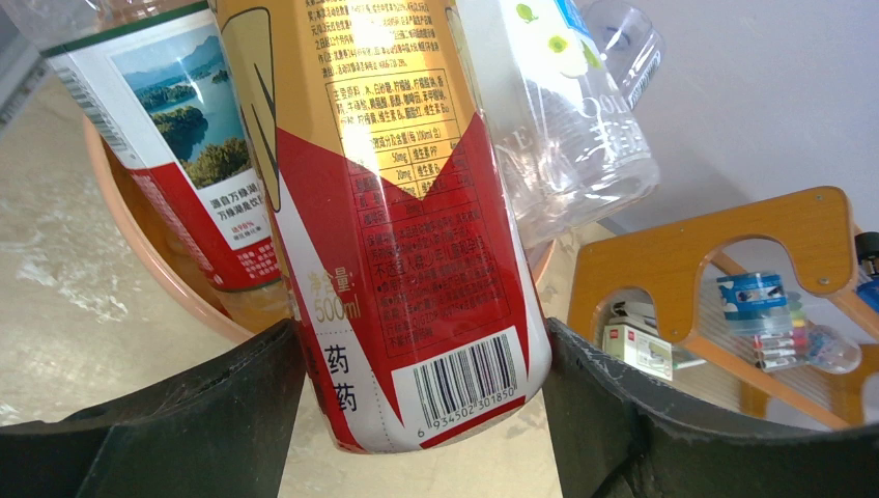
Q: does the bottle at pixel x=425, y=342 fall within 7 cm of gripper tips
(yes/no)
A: Yes.
